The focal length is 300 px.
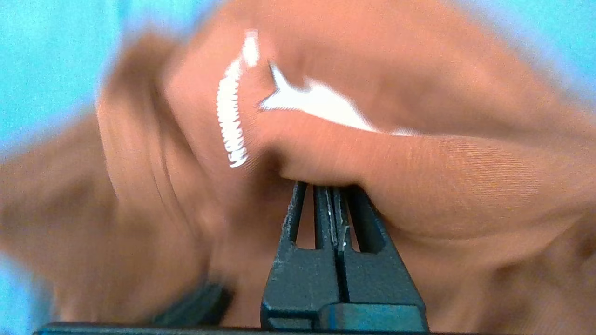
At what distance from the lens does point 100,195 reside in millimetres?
173

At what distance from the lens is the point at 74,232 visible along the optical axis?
171 mm

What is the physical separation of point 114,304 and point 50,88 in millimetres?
179

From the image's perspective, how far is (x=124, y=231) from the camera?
0.172 m

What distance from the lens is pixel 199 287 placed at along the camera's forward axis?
16.4cm

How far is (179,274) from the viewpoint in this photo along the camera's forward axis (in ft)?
0.543

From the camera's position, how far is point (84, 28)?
0.766 ft

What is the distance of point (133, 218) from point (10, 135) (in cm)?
15.9

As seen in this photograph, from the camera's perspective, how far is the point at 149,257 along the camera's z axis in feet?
0.551

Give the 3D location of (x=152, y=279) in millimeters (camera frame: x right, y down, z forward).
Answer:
(-82, 62, 165)

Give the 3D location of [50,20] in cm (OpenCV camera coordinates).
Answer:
(-20.5, -12.2, 24.5)

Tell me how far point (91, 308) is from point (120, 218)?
50mm

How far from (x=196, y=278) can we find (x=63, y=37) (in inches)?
8.81

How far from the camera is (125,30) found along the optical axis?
22.2cm

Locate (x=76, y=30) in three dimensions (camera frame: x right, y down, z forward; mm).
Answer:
(-178, -109, 235)

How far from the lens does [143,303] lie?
165 mm

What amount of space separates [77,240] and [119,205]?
0.030m

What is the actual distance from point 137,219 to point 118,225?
0.013 meters
